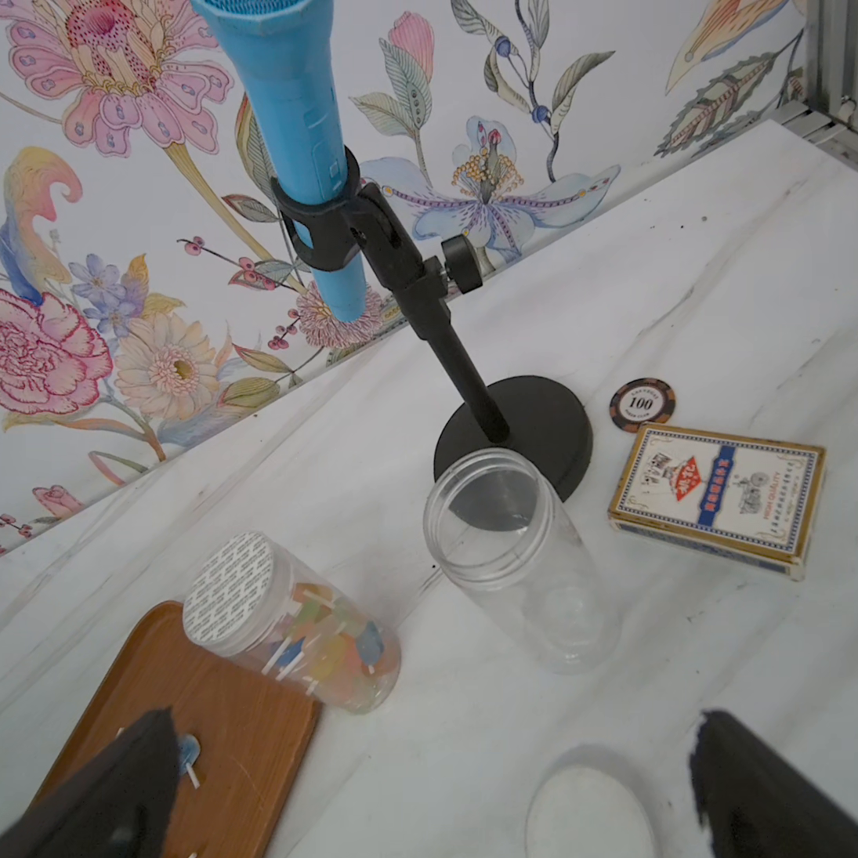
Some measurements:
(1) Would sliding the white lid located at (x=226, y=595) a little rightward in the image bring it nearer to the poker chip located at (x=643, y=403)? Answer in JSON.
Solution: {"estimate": "yes"}
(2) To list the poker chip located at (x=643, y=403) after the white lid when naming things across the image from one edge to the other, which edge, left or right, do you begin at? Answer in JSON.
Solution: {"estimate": "left"}
